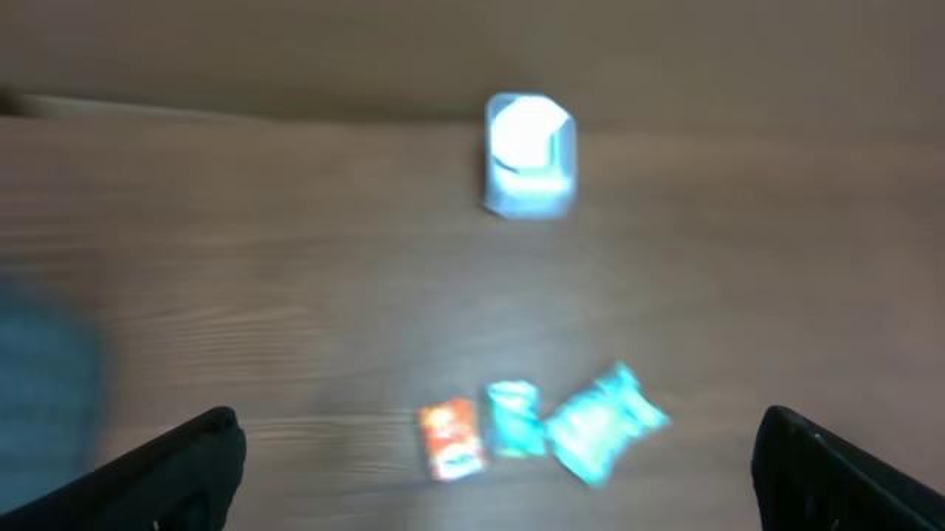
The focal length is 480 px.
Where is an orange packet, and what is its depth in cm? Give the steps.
Location: (448, 419)
Edges: (445, 403), (461, 477)
Apparent span = sqrt((461 - 445)**2 + (477 - 403)**2) = 76 px
True span ~ 7.6 cm
Distance = focal length * true span / apparent span = 480 * 7.6 / 76 = 48.0 cm
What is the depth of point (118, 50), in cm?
55.8
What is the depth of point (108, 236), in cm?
55.1
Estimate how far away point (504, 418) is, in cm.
50.1
